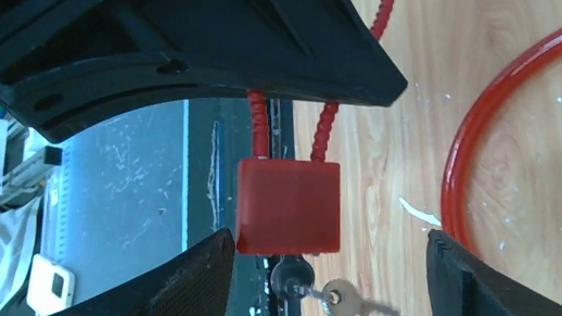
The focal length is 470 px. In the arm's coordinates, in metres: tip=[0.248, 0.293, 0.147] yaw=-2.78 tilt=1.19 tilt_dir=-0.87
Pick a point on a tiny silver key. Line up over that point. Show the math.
Tiny silver key: pixel (343, 300)
Spot straight below the gripper: (333, 242)
Gap right in the picture: about -0.008 m, after correcting for the viewing angle (in raw pixels, the point is right of the landing spot)
Gap up in the picture: about -0.019 m
Picture right, in the arm's axes = (cos(yaw), sin(yaw)) = (cos(-2.78), sin(-2.78)) = (-0.935, -0.354)
Picture up, in the arm's axes = (-sin(yaw), cos(yaw)) = (0.354, -0.935)
Move = gap right * picture right + gap up * picture up = -0.008 * (-0.935, -0.354) + (-0.019) * (0.354, -0.935) = (0.001, 0.021) m
New position = tip + move = (0.248, 0.293) + (0.001, 0.021) = (0.249, 0.314) m
Distance to move = sqrt(0.001^2 + 0.021^2) = 0.021 m
Lined up before the move (within 0.02 m)? 0.021 >= 0.02, so no
